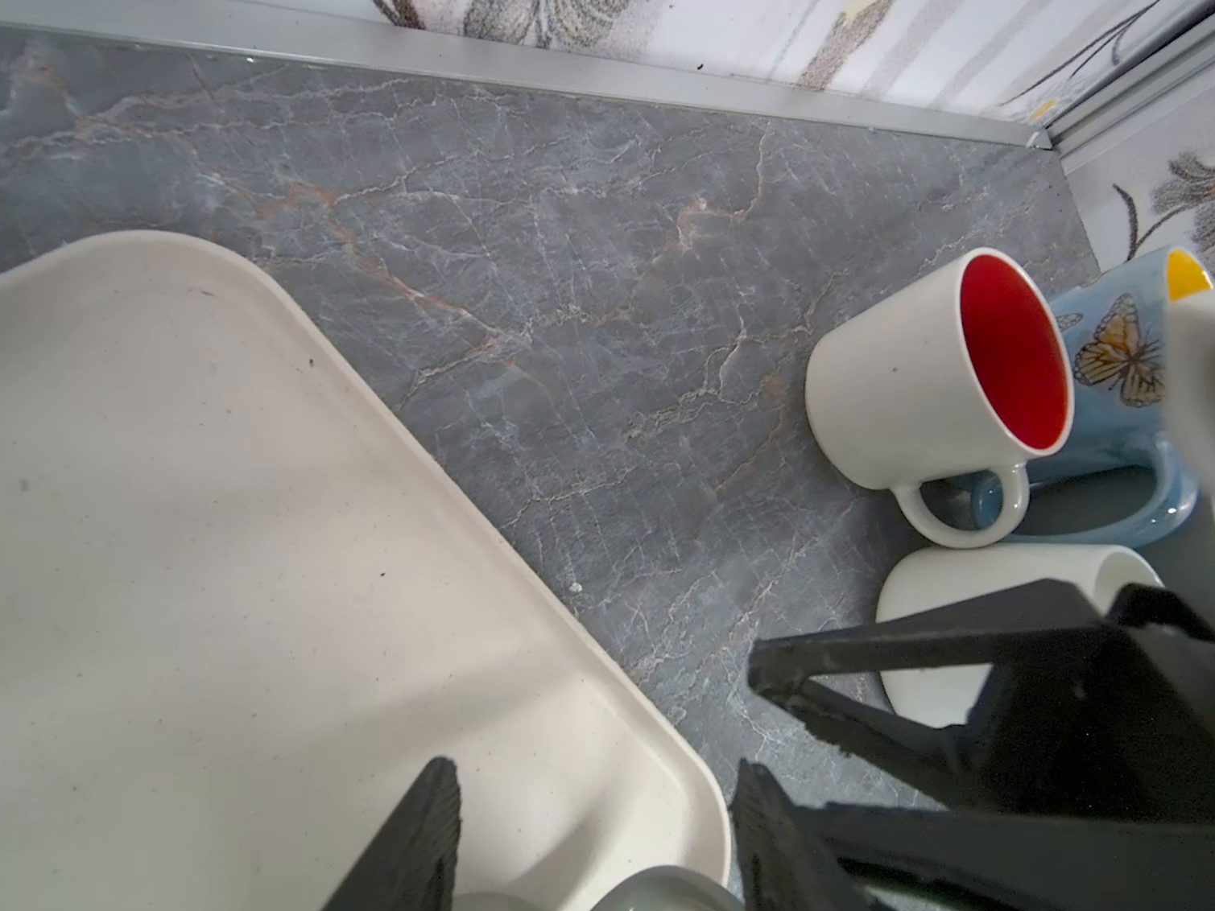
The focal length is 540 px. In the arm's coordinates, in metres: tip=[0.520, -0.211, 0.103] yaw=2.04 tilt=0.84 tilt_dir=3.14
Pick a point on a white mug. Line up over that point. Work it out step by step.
White mug: pixel (936, 380)
Going straight down, the gripper lands at: (467, 717)
Error right in the picture ≈ 0.159 m
Error up in the picture ≈ 0.113 m
Picture right, in the arm's axes = (cos(yaw), sin(yaw)) = (cos(2.04), sin(2.04)) = (-0.452, 0.892)
Picture up, in the arm's axes = (-sin(yaw), cos(yaw)) = (-0.892, -0.452)
Move = error right × picture right + error up × picture up = 0.159 × (-0.452, 0.892) + 0.113 × (-0.892, -0.452) = (-0.173, 0.091) m
Target = tip + move = (0.520, -0.211) + (-0.173, 0.091) = (0.347, -0.120) m
Distance to move = √((-0.173)² + 0.091²) = 0.195 m
Lined up before moving (within 0.02 m)? 0.195 ≥ 0.02, so no
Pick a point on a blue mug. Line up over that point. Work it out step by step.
Blue mug: pixel (1109, 313)
Going straight down, the gripper lands at: (467, 717)
Error right in the picture ≈ 0.243 m
Error up in the picture ≈ 0.147 m
Picture right, in the arm's axes = (cos(yaw), sin(yaw)) = (cos(2.04), sin(2.04)) = (-0.452, 0.892)
Picture up, in the arm's axes = (-sin(yaw), cos(yaw)) = (-0.892, -0.452)
Move = error right × picture right + error up × picture up = 0.243 × (-0.452, 0.892) + 0.147 × (-0.892, -0.452) = (-0.241, 0.150) m
Target = tip + move = (0.520, -0.211) + (-0.241, 0.150) = (0.279, -0.061) m
Distance to move = √((-0.241)² + 0.150²) = 0.284 m
Lined up before moving (within 0.02 m)? 0.284 ≥ 0.02, so no
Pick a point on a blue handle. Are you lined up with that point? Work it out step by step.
Blue handle: pixel (1151, 525)
Going straight down, the gripper lands at: (467, 717)
Error right in the picture ≈ 0.256 m
Error up in the picture ≈ 0.063 m
Picture right, in the arm's axes = (cos(yaw), sin(yaw)) = (cos(2.04), sin(2.04)) = (-0.452, 0.892)
Picture up, in the arm's axes = (-sin(yaw), cos(yaw)) = (-0.892, -0.452)
Move = error right × picture right + error up × picture up = 0.256 × (-0.452, 0.892) + 0.063 × (-0.892, -0.452) = (-0.172, 0.200) m
Target = tip + move = (0.520, -0.211) + (-0.172, 0.200) = (0.348, -0.011) m
Distance to move = √((-0.172)² + 0.200²) = 0.264 m
Lined up (within 0.02 m)? 0.264 ≥ 0.02, so no
